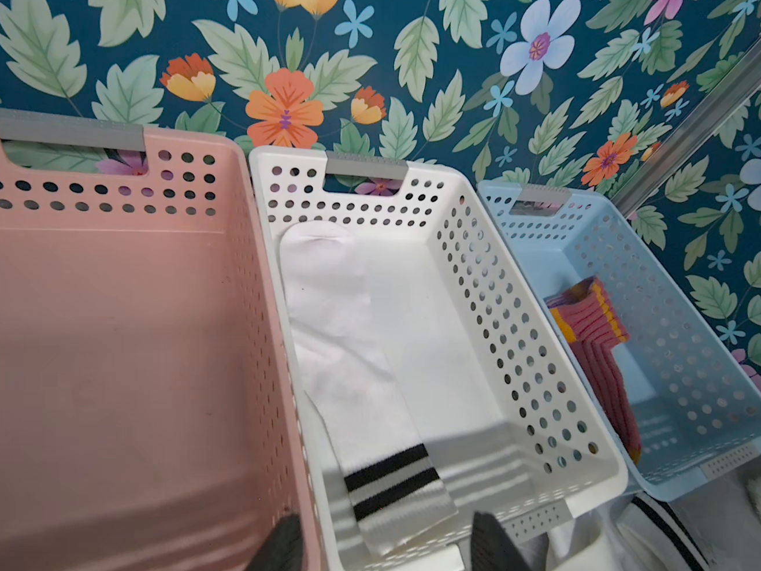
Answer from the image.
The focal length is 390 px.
Centring the blue basket at (x=706, y=418) horizontally in the frame: does it need to travel right or left?
Left.
In the picture, would the white sock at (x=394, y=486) be moved right or left to get to the blue basket at (x=706, y=418)?
Right.
Are the gripper's fingertips right or left of the white basket at (x=498, y=399) from this viewpoint?
Left.
Look at the white basket at (x=498, y=399). Is the pink basket at (x=82, y=474) closer to the camera than that, or farther?
Closer.
Taking the pink basket at (x=82, y=474) as the fixed target, in which direction, right or left, must the white basket at (x=498, y=399) travel within the frame?
Left.
